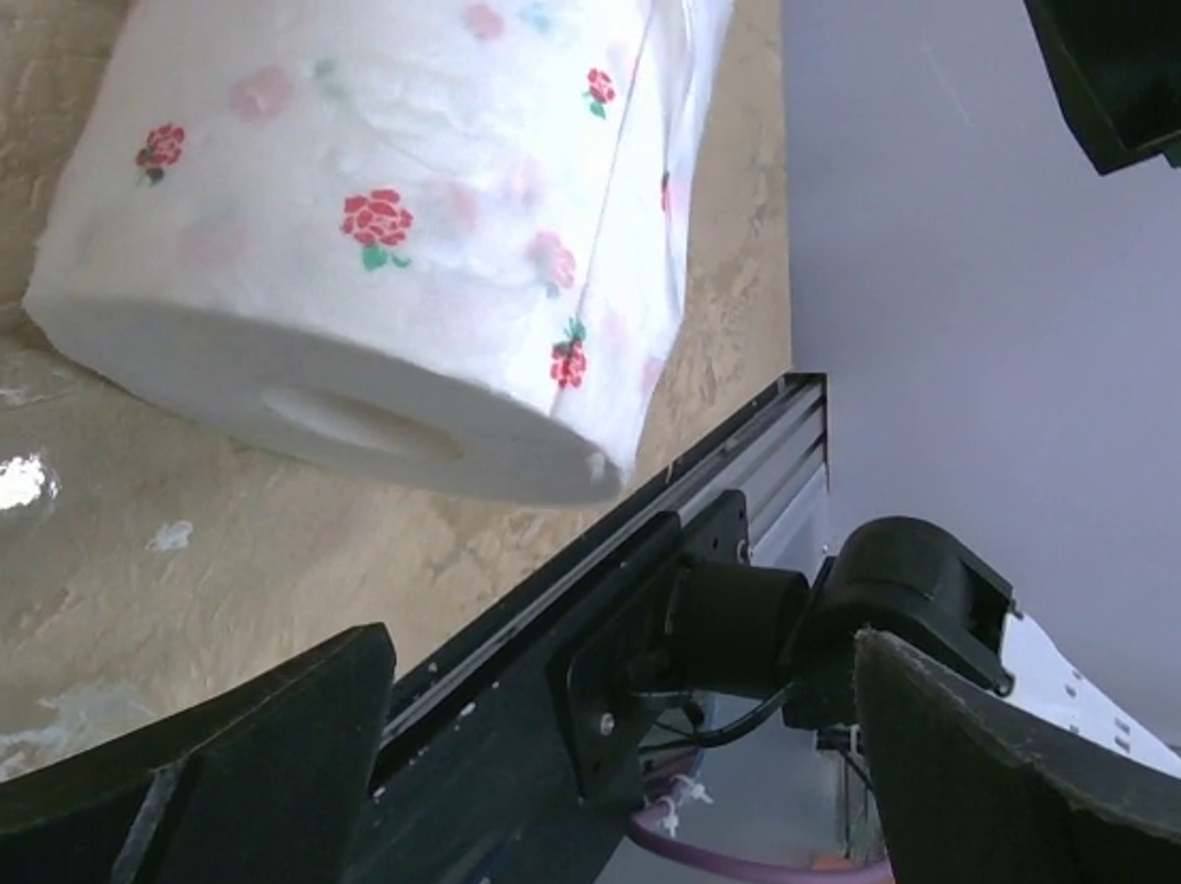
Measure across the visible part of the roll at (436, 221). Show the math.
Real size ≈ 10.2 cm
Opposite edges: (69, 164), (684, 261)
Size in pixels = √((684 - 69)² + (261 - 164)²) = 623 px
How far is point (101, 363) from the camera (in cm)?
15.5
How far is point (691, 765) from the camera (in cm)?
45.1
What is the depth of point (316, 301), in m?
0.115
